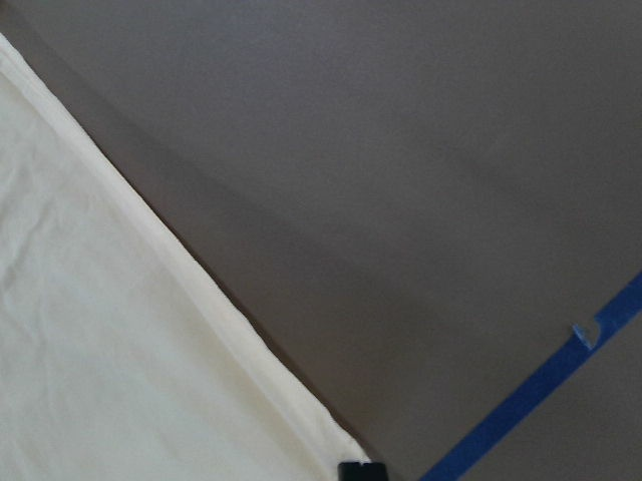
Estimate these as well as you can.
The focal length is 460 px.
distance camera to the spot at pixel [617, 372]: 0.181 m
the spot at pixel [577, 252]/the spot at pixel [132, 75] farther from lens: The spot at pixel [132, 75]
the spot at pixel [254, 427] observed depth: 0.214 m
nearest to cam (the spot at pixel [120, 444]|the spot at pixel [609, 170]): The spot at pixel [609, 170]
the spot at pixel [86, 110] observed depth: 0.257 m
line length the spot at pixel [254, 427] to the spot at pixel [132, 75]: 0.193 m
